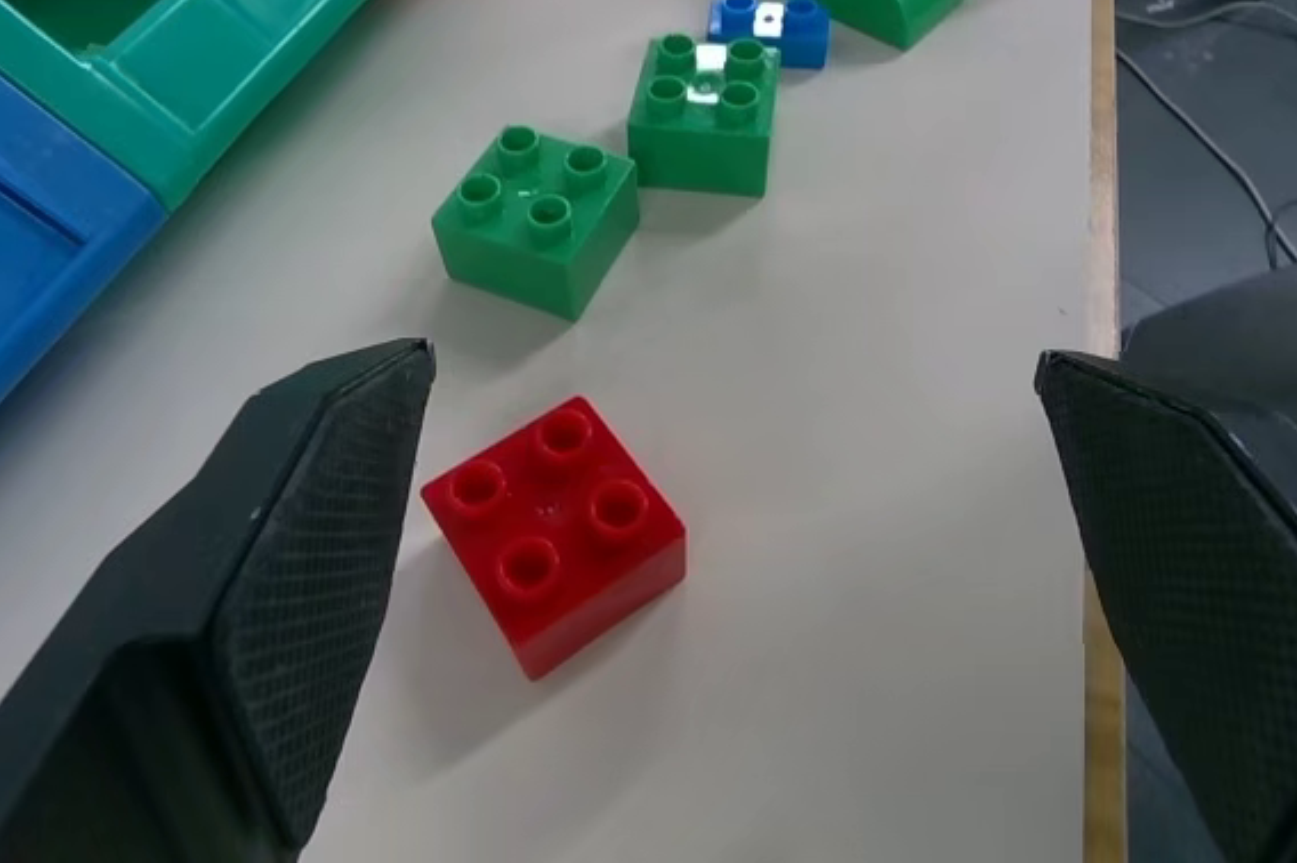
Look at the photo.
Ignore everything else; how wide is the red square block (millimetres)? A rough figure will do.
The red square block: about 31 millimeters.
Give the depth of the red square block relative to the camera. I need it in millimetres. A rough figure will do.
It's 144 millimeters away.
